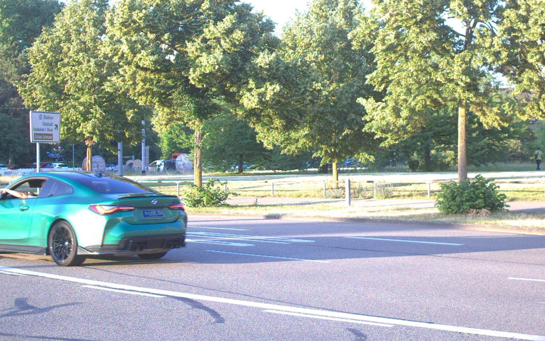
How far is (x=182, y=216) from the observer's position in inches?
560

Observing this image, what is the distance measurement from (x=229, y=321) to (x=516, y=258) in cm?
820

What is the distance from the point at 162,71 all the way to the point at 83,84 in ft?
40.9

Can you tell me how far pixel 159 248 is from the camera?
1389 centimetres

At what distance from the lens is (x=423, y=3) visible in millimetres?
24622

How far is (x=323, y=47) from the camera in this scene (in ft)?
128

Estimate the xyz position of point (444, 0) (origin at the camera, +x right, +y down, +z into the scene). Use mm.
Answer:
(4398, -4327, 25315)

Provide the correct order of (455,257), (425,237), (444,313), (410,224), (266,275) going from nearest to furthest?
(444,313) → (266,275) → (455,257) → (425,237) → (410,224)

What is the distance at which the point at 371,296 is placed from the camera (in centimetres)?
1149

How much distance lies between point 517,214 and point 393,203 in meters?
7.49

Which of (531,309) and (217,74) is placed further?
(217,74)

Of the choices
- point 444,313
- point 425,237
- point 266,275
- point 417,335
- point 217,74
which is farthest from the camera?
point 217,74

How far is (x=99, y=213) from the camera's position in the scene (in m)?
14.2

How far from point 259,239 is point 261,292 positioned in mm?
8682

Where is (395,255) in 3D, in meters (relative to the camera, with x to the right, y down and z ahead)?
(2.11, 1.44, 16.88)

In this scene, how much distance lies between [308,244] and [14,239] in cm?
596

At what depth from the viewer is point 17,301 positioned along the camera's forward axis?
35.4 ft

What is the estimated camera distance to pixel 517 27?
82.4ft

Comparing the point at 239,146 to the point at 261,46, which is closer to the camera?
the point at 261,46

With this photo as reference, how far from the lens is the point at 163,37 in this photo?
1251 inches

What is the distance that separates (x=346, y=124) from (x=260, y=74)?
21.6 feet

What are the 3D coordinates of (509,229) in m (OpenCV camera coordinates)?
(5.57, 1.38, 23.24)

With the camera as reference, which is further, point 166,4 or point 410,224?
point 166,4
